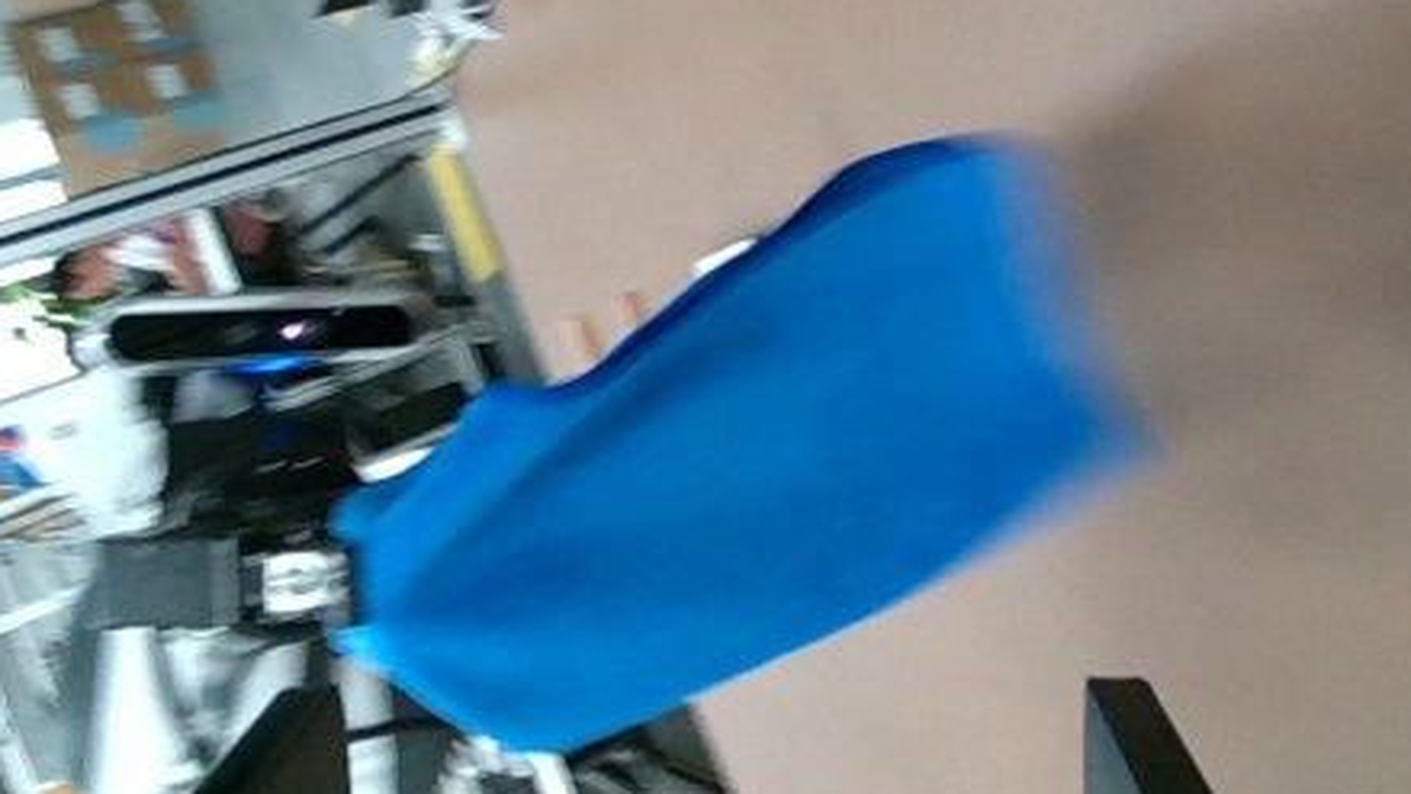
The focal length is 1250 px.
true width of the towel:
4.1 inches
